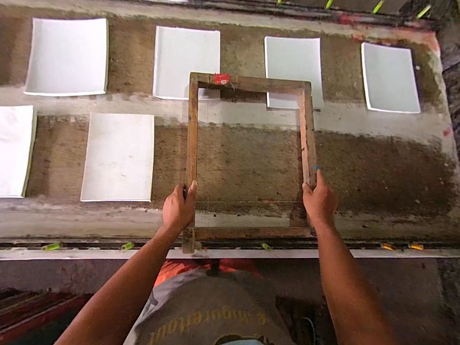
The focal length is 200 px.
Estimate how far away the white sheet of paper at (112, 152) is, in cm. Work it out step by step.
Edge pixels: (116, 113), (116, 201)
Actual size ~ 27.4 cm
Apparent size = 201 - 113 = 88 px
Depth = focal length * actual size / apparent size = 200 * 27.4 / 88 = 62.3 cm
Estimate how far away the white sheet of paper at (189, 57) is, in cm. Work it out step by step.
Edge pixels: (186, 28), (186, 100)
Actual size ~ 24.8 cm
Apparent size = 100 - 28 = 72 px
Depth = focal length * actual size / apparent size = 200 * 24.8 / 72 = 68.9 cm
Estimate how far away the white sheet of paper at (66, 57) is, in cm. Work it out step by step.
Edge pixels: (29, 57), (108, 57)
Actual size ~ 25.8 cm
Apparent size = 108 - 29 = 79 px
Depth = focal length * actual size / apparent size = 200 * 25.8 / 79 = 65.3 cm
